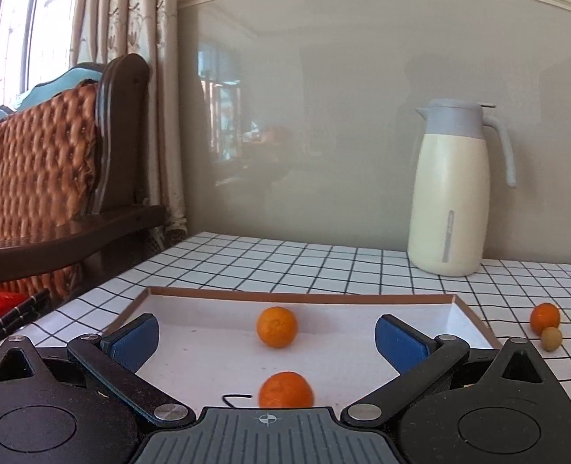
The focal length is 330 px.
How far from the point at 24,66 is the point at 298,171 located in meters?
1.337

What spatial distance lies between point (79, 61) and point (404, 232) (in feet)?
2.871

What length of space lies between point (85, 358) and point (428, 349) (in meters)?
0.103

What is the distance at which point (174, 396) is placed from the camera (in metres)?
0.232

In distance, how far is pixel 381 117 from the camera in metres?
0.574

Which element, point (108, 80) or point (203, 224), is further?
point (203, 224)

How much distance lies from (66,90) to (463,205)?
85.5cm

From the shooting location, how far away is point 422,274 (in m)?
0.484

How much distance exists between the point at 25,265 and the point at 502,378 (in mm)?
499

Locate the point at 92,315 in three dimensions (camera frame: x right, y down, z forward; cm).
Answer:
(-23.3, 10.1, 34.0)

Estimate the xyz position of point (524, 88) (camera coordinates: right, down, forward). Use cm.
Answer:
(46.3, -27.7, 46.7)

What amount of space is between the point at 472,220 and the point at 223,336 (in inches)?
15.33

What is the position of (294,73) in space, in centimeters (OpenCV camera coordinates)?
(2.2, -31.3, 60.1)

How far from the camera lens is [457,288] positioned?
430 mm

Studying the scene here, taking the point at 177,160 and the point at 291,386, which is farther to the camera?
the point at 177,160

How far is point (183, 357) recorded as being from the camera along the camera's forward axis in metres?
0.282

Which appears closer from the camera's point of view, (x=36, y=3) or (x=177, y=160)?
(x=177, y=160)

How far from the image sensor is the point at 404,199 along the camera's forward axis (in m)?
0.596

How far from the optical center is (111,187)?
57.5 cm

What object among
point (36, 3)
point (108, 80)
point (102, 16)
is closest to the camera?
point (108, 80)

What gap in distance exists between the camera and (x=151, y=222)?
2.094ft

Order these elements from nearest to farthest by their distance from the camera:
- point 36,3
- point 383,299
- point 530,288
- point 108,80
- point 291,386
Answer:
1. point 291,386
2. point 383,299
3. point 530,288
4. point 108,80
5. point 36,3

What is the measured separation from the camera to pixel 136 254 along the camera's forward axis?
0.623 metres
